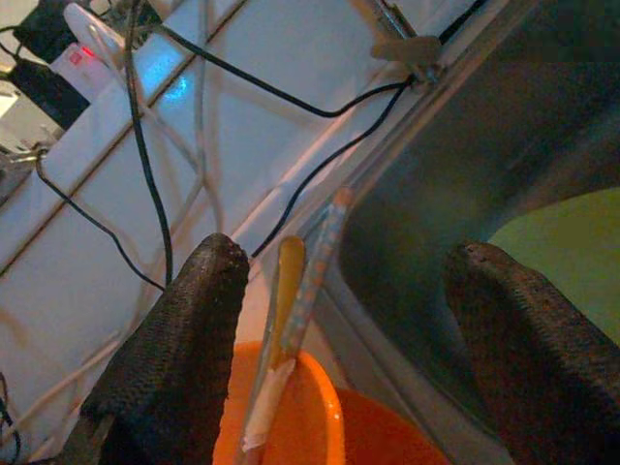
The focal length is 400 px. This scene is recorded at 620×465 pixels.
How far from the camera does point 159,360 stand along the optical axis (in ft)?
0.20

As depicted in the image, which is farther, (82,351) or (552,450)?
(82,351)

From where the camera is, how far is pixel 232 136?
448 millimetres

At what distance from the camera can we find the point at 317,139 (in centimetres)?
47.2

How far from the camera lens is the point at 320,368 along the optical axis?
155mm

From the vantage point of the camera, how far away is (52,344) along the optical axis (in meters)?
0.46

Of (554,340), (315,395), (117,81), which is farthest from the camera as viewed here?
(117,81)

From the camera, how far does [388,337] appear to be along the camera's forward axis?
250 millimetres

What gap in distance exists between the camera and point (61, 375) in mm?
475

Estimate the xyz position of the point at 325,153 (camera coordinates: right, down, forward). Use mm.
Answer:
(15, -99, 471)

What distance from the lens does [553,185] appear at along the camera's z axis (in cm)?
42.4

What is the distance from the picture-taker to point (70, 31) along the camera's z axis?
0.41 m

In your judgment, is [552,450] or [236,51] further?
[236,51]

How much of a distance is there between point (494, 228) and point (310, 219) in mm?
204

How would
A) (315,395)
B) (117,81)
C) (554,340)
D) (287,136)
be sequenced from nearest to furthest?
(554,340), (315,395), (117,81), (287,136)

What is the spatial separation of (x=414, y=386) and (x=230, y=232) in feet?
1.08

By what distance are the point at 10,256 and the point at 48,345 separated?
0.12 m

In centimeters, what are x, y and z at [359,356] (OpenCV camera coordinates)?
(2.9, 7.3, 23.8)

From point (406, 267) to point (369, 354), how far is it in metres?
0.17

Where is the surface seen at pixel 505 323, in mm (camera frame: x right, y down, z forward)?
(37, 17, 75)

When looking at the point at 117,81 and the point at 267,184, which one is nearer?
the point at 117,81

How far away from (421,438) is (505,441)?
107mm
